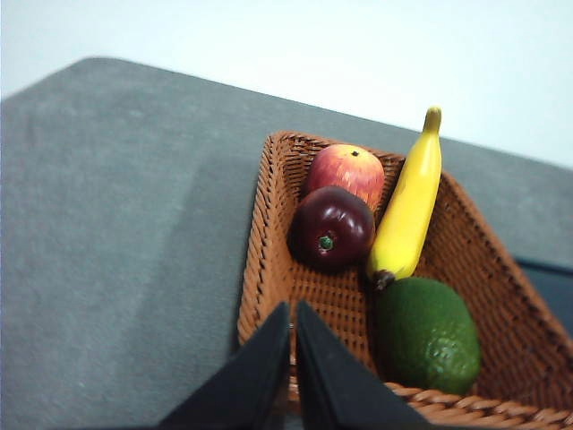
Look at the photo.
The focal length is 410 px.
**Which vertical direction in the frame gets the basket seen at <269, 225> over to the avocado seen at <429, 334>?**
Down.

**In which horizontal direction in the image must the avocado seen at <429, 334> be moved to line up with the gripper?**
Left.

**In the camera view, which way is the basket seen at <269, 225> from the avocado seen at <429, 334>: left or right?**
Left.

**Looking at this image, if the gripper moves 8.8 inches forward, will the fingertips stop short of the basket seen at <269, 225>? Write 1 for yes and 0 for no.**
0

